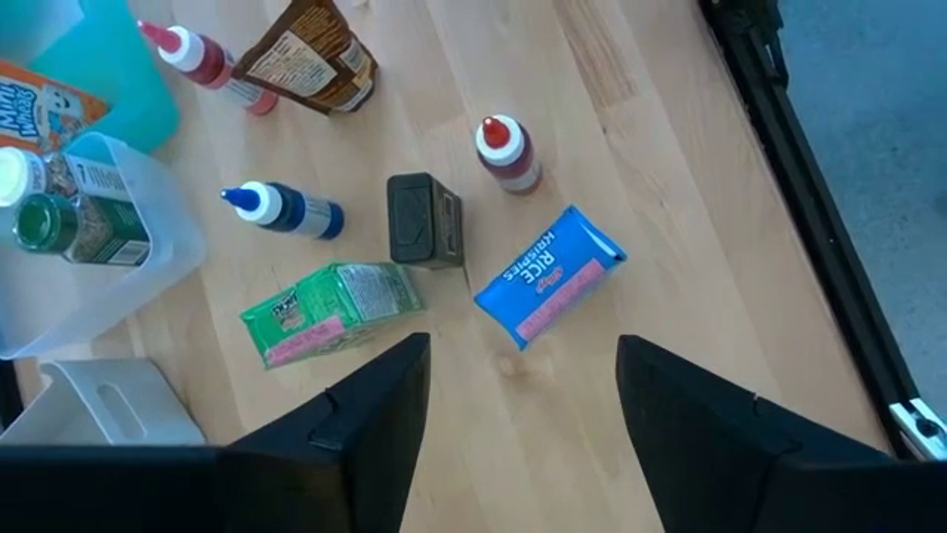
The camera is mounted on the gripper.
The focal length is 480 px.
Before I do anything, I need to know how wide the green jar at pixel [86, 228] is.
roughly 53 mm
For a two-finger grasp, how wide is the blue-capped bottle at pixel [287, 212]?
roughly 33 mm
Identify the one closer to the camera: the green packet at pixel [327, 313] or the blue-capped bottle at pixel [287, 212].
the green packet
